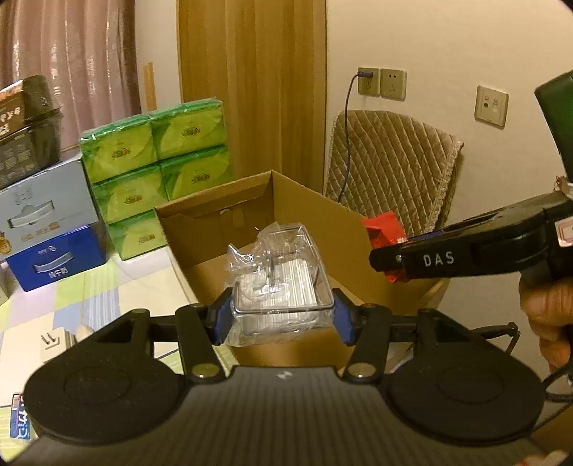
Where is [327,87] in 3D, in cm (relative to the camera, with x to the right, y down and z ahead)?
(15.0, -49.2, 83.0)

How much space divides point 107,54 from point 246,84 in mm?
914

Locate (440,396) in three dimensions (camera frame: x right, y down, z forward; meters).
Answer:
(0.035, 0.038, 0.044)

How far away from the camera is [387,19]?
1.786ft

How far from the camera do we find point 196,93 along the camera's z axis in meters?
0.587

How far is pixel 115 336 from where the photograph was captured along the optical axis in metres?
0.073

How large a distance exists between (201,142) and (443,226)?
658 mm

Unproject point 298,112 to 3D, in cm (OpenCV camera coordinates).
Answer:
(4.5, -37.9, 81.0)

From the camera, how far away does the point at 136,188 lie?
16.20 inches

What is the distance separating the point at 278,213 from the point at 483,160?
1.721ft

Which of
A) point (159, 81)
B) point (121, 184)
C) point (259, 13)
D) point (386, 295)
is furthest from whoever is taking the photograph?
point (159, 81)

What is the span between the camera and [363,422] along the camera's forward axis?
0.043 m

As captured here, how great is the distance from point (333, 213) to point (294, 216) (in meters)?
0.097

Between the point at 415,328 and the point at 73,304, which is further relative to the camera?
the point at 73,304

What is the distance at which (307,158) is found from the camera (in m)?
0.921

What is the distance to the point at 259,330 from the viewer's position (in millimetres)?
140

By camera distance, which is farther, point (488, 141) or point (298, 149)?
point (298, 149)

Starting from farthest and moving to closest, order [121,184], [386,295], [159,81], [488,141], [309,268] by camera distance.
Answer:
[159,81] → [488,141] → [121,184] → [386,295] → [309,268]

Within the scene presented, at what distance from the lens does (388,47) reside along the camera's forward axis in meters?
0.591

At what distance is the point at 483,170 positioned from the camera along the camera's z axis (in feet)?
1.706

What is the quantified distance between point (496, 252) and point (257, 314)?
0.417ft

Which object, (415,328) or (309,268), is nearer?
(415,328)

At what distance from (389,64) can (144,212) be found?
727 mm
